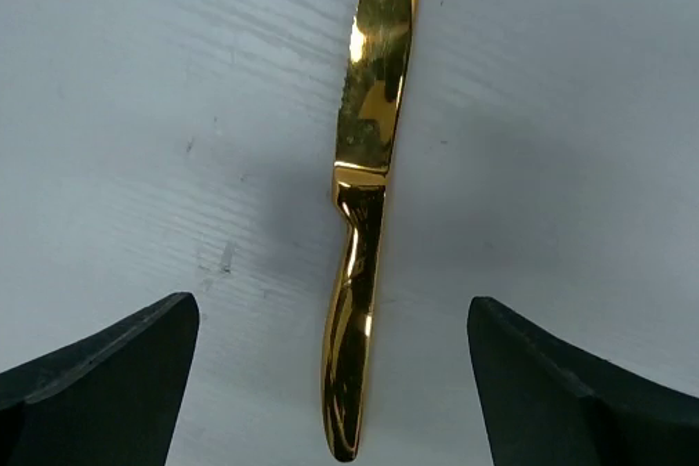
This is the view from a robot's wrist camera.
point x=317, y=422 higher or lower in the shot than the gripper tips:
lower
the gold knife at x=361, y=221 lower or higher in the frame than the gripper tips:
higher
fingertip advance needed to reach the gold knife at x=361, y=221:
0.040 meters
